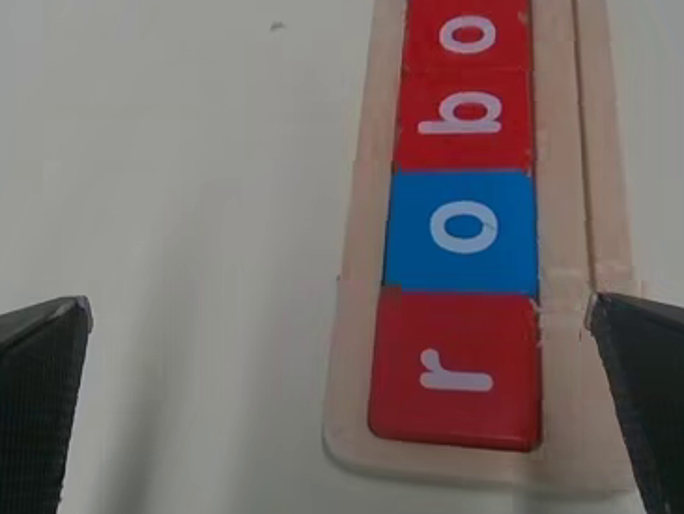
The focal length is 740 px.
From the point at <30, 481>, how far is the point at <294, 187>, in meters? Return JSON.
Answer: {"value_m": 0.114}
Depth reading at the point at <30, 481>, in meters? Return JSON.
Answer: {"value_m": 0.079}
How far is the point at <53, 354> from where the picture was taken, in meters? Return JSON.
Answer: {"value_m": 0.089}
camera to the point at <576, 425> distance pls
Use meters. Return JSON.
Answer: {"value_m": 0.137}
